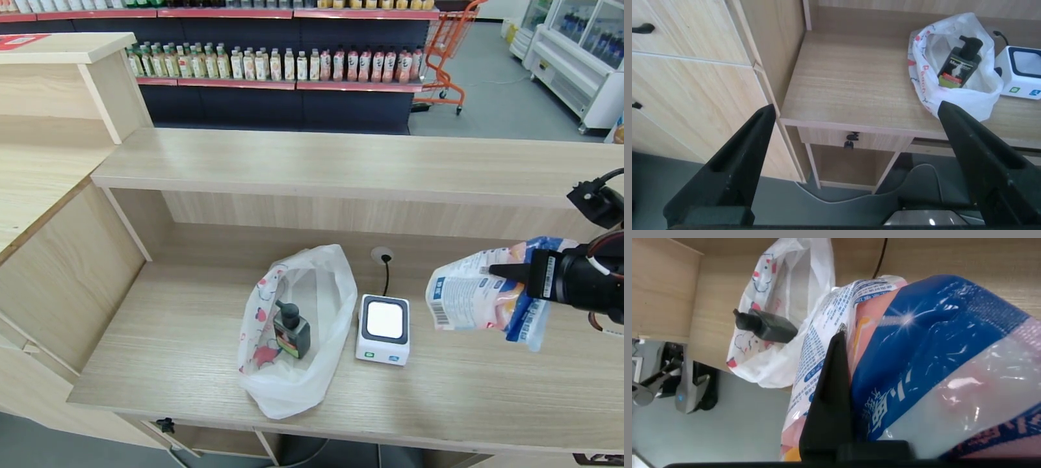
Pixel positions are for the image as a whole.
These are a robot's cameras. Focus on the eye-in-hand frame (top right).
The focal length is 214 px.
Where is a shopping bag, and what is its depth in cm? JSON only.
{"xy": [930, 90], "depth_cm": 42.7}
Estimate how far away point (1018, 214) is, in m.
0.071
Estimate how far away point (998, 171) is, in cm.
8.0
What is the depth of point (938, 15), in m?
0.702
